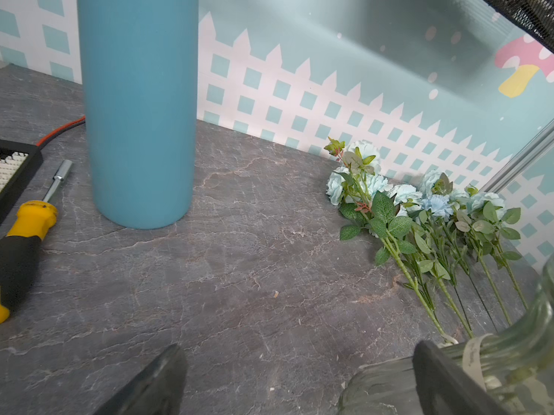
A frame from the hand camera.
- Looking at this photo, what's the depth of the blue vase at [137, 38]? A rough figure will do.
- ~0.17 m
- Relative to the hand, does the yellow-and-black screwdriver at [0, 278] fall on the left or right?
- left
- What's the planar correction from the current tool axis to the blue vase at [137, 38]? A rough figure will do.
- 0.11 m left, then 0.11 m up
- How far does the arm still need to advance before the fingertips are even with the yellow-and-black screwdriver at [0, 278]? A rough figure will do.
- ~0.08 m
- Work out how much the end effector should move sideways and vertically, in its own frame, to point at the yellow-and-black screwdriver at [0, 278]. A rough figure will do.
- 0.21 m left, then 0.03 m down
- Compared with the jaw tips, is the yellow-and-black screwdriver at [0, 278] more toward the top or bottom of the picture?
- top
